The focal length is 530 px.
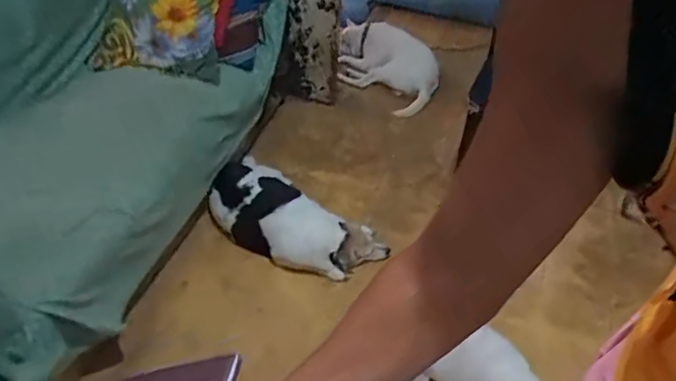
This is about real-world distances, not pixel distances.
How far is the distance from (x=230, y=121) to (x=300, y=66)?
519mm

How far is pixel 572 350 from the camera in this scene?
1.435m

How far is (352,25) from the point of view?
2.410 metres

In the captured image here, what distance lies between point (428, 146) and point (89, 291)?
1.362 m

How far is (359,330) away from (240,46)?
1543 millimetres

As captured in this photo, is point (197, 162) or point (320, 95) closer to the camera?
point (197, 162)

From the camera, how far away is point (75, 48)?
1503mm

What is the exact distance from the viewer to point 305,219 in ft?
5.516

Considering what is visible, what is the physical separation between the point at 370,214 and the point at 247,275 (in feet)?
1.499

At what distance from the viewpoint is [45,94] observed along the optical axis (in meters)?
1.612

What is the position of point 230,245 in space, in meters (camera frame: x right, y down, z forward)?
(-0.343, 0.175, 1.682)

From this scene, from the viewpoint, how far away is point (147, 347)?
1.355 m

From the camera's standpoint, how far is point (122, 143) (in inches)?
59.22

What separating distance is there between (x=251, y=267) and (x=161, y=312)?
0.307m

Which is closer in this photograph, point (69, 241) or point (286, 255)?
point (69, 241)

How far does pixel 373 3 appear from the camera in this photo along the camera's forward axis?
8.885ft

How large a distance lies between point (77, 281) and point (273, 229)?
0.593 meters

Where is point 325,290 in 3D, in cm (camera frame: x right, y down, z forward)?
(-3.8, 29.8, 157.3)

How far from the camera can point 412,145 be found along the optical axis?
2.112 m

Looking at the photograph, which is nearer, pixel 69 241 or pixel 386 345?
pixel 386 345

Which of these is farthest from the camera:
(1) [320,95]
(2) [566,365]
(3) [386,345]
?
(1) [320,95]

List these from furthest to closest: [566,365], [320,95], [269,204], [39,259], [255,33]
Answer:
[320,95] > [255,33] > [269,204] > [566,365] > [39,259]

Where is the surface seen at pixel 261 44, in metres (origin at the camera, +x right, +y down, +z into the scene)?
(-0.270, -0.514, 1.853)
